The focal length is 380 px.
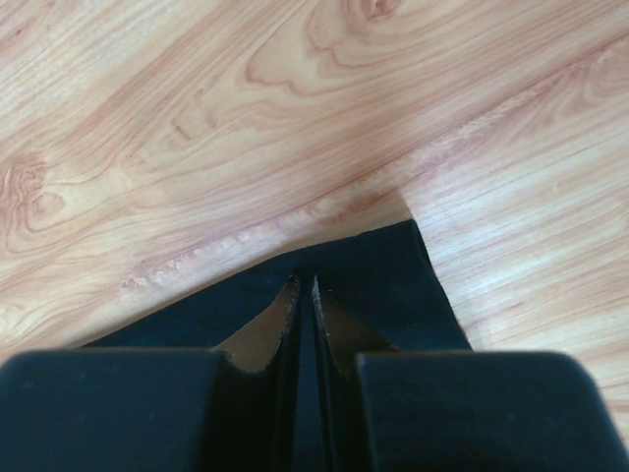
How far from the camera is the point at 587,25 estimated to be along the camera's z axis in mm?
113

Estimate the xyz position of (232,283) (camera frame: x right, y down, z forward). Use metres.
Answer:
(-0.032, 0.020, 0.157)

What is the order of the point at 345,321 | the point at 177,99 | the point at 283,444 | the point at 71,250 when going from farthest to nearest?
the point at 71,250 → the point at 177,99 → the point at 345,321 → the point at 283,444

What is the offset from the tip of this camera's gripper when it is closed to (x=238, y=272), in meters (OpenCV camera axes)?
(-0.028, -0.005, 0.006)

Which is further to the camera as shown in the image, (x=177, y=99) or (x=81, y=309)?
(x=81, y=309)

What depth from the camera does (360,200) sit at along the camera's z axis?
0.456ft

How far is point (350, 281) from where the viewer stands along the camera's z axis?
5.84 inches

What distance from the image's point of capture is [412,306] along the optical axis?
147 mm

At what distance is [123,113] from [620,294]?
0.194 meters

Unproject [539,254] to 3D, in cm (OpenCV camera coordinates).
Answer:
(8.3, 0.7, 13.6)

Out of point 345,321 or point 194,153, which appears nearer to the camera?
point 345,321

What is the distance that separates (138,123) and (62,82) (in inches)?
1.26

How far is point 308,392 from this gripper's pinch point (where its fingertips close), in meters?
0.052

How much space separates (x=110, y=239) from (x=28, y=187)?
0.040 metres

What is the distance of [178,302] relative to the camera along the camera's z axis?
0.536ft

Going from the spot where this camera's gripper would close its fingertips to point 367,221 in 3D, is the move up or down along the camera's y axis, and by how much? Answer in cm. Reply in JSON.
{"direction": "up", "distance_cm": 2.5}

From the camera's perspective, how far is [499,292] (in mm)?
143

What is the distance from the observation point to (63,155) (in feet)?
0.492

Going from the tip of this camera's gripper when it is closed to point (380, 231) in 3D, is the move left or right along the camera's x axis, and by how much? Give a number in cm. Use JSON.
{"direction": "right", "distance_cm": 2.7}

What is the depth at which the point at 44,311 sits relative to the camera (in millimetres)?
176

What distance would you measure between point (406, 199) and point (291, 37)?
0.221 ft

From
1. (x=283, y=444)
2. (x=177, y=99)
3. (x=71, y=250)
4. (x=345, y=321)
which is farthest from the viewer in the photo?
(x=71, y=250)

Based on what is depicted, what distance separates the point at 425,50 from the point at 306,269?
0.286 feet

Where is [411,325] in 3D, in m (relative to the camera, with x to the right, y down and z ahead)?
(0.040, 0.036, 0.150)

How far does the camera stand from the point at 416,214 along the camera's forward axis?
13.8 cm

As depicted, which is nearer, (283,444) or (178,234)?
(283,444)

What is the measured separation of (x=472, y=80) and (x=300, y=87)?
5.6 cm
